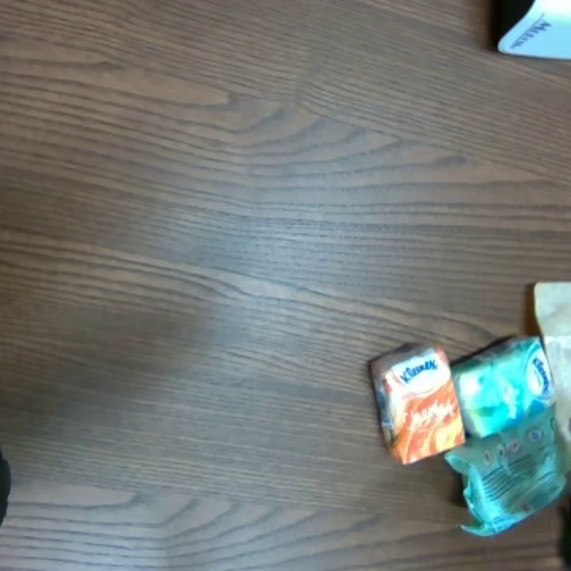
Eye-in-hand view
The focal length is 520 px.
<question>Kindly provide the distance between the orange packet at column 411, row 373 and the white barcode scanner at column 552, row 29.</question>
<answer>Around 10.5 in, point to point.</answer>
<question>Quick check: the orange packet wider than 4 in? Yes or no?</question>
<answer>No.</answer>
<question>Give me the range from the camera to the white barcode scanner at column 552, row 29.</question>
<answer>It's 14.4 in away.</answer>
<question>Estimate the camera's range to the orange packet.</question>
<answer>It's roughly 14.3 in from the lens.</answer>
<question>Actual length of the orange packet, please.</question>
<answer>About 3.1 in, I think.</answer>
